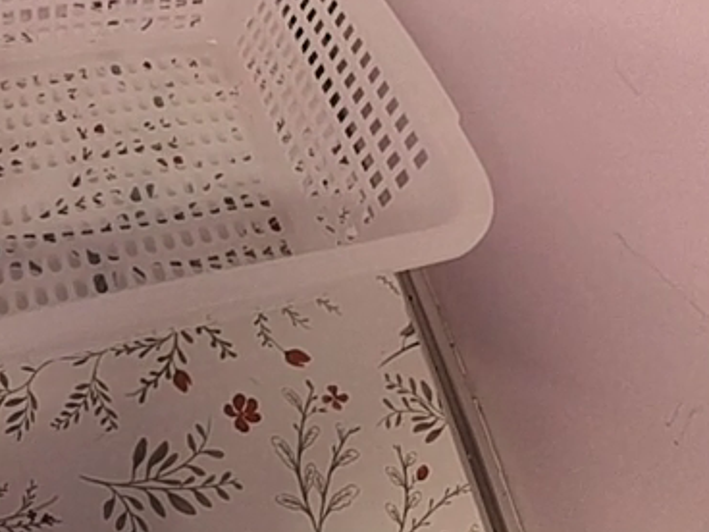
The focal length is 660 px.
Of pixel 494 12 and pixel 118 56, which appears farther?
pixel 118 56

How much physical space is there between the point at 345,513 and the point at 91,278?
159mm

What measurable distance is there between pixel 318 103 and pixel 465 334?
0.523 feet

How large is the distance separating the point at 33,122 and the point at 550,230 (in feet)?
0.917

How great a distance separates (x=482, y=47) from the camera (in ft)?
1.160

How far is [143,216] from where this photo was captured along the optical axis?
1.049 feet

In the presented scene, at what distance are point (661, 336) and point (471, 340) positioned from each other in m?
0.136

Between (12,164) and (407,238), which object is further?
(12,164)

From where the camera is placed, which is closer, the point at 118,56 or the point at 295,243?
the point at 295,243

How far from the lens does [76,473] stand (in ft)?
0.804

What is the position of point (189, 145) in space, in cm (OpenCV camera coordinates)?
(-9.0, -6.8, 35.2)

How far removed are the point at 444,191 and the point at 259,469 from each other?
0.143 metres

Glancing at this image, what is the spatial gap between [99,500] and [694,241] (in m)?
0.267

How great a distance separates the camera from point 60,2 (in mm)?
331

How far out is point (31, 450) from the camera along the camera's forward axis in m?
0.244

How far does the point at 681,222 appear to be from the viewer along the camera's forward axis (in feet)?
0.829

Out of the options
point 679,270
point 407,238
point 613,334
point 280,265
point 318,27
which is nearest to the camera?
point 280,265

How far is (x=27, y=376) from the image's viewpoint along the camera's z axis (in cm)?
25.9

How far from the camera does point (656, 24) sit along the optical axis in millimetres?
251

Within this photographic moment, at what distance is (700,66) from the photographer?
0.234 m

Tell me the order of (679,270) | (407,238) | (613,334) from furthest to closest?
1. (613,334)
2. (679,270)
3. (407,238)

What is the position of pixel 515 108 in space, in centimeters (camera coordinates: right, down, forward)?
(8.5, -8.4, 33.6)

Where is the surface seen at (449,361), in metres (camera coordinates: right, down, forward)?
(0.052, 0.051, 0.350)
